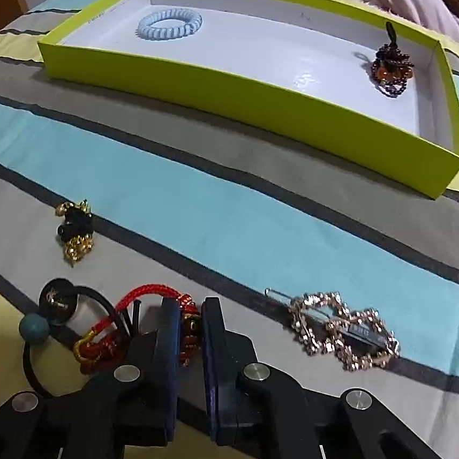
Operator: Does moving the gold-black charm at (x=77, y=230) to the image centre require decreasing its x-coordinate?
Robot: No
Operator: With y measured upward from the image's bottom edge, is the y of the teal bead at (x=32, y=326) greater than the y of the gold-black charm?
Robot: No
